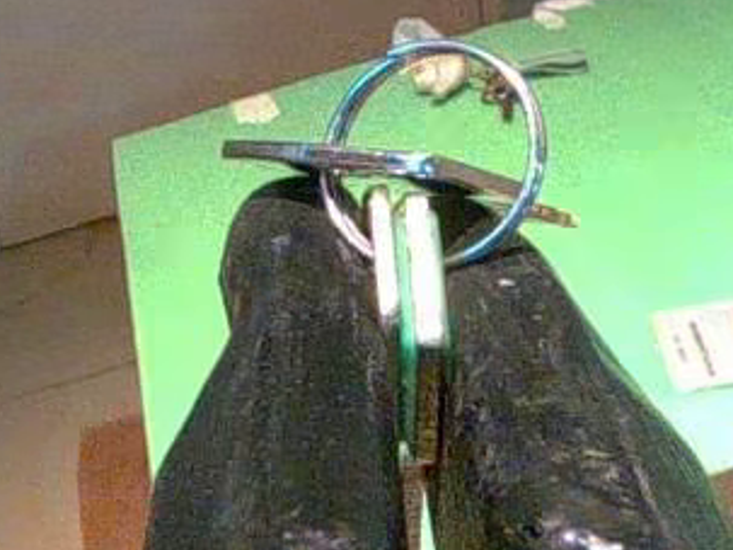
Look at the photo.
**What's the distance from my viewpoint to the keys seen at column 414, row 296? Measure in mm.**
About 77 millimetres.

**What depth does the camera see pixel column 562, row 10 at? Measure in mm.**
Maybe 787 millimetres.

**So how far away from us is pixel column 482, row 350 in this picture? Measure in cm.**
Roughly 7.2 centimetres from the viewpoint.

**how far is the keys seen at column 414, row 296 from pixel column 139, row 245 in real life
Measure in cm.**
Somewhere around 58.5 centimetres.

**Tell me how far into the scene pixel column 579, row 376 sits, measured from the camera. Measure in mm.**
Close to 70 millimetres.

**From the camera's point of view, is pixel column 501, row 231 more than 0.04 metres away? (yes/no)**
yes

